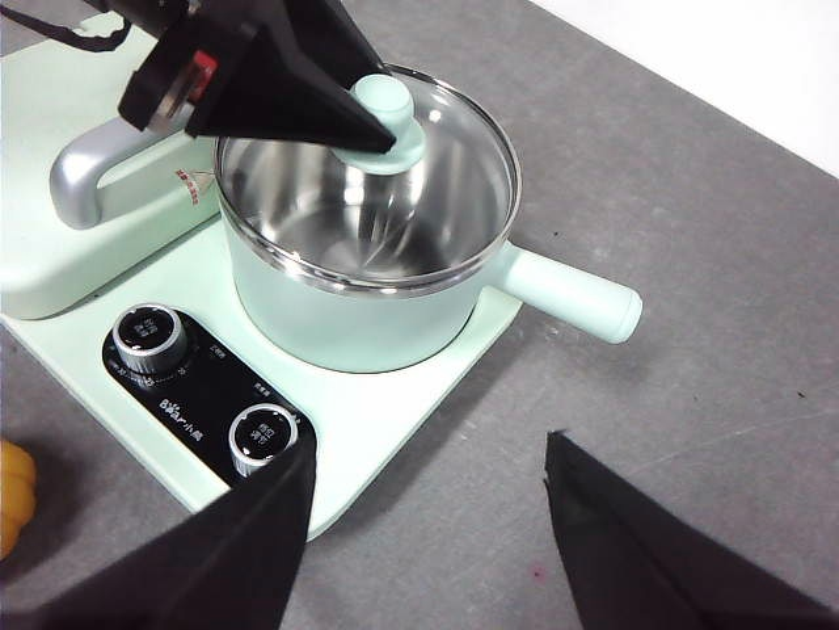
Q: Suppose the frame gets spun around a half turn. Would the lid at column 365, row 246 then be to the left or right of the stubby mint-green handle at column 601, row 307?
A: right
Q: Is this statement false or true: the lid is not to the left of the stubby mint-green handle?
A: false
